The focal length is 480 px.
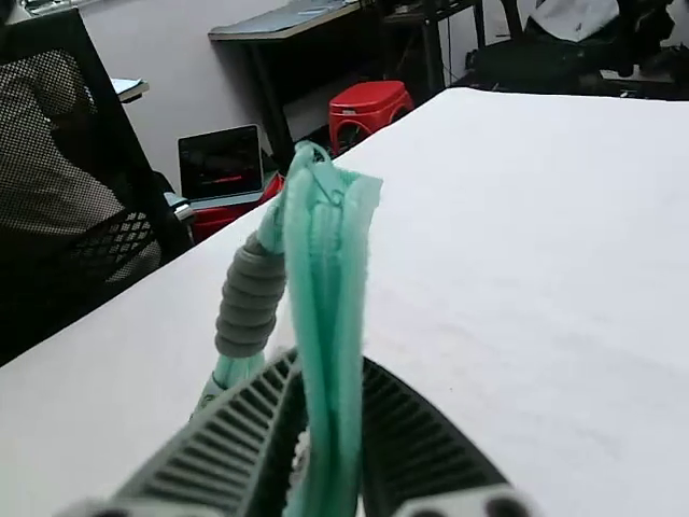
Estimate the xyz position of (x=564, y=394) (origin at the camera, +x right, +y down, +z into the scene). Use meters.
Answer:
(0.117, 0.072, 0.259)

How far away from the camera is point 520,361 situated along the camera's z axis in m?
0.28

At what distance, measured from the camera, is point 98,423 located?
1.044 feet

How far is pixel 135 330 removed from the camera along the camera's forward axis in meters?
0.39

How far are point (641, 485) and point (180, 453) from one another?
216mm

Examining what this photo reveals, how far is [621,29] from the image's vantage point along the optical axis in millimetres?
1620

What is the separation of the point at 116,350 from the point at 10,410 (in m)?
0.08

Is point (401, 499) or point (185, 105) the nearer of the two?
point (401, 499)

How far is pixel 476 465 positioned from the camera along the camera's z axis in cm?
8.7

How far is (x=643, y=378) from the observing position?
25.6cm

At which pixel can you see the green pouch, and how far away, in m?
(328, 270), 0.099 m

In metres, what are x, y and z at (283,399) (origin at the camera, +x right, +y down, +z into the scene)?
(-0.012, 0.029, 0.100)

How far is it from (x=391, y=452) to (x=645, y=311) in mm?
262

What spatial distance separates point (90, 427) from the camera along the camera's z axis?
1.041 ft

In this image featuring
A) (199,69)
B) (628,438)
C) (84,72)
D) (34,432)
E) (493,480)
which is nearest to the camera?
(493,480)

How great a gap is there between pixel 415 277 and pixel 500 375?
0.10 metres

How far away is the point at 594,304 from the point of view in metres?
0.30

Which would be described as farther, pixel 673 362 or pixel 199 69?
pixel 199 69
